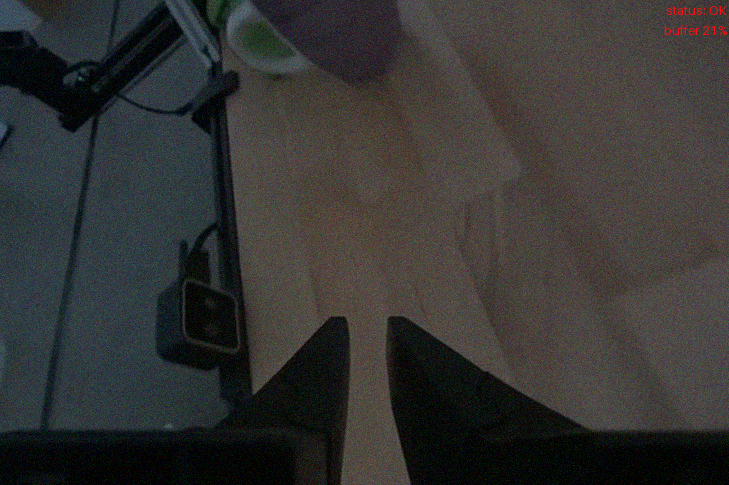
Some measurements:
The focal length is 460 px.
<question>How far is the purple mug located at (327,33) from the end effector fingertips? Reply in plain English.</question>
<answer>Looks like 9.2 inches.</answer>
